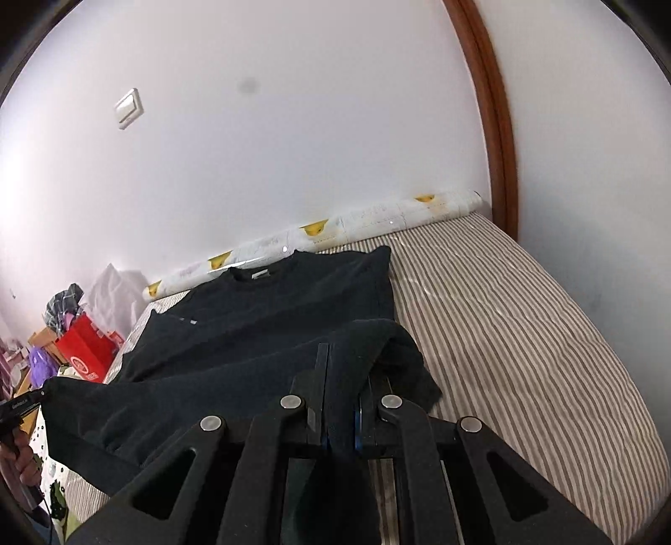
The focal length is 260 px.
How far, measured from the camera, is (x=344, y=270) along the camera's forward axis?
42.4cm

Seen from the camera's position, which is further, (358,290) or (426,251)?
(426,251)

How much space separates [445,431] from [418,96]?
1.887 feet

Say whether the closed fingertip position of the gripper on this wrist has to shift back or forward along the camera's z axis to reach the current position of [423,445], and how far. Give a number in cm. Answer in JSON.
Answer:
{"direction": "back", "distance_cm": 6.9}

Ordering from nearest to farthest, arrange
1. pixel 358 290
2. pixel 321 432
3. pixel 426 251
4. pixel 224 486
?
pixel 224 486, pixel 321 432, pixel 358 290, pixel 426 251

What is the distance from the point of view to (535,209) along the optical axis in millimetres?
423

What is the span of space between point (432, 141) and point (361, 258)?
30.9 cm

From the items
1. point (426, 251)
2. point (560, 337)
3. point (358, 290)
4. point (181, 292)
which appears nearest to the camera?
point (560, 337)

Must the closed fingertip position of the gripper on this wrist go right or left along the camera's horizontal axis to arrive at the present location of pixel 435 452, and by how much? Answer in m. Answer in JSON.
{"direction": "right", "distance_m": 0.024}

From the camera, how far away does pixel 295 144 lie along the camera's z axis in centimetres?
47.6

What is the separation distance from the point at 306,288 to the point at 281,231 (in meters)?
0.22

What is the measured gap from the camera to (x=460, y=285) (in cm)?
35.2

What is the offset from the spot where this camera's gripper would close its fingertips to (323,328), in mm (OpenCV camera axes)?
(-25, 20, 216)

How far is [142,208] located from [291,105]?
46.0cm

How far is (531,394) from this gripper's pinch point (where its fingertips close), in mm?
217

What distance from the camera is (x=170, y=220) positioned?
1.785 feet

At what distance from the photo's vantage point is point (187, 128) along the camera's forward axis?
16.72 inches

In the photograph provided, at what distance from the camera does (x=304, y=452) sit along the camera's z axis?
6.7 centimetres

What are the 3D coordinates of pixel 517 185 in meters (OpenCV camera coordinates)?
(0.400, -0.227, 0.458)

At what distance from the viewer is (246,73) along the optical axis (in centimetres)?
37.4

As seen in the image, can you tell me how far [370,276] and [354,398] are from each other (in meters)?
0.30

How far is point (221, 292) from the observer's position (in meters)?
0.50

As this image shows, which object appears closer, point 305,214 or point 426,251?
point 426,251

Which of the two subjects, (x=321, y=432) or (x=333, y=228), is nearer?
(x=321, y=432)

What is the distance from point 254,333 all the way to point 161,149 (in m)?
0.50

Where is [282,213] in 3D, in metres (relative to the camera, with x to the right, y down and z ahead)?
(-0.132, -0.162, 0.559)

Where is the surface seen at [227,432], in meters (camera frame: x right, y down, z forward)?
(-0.036, 0.046, 0.067)
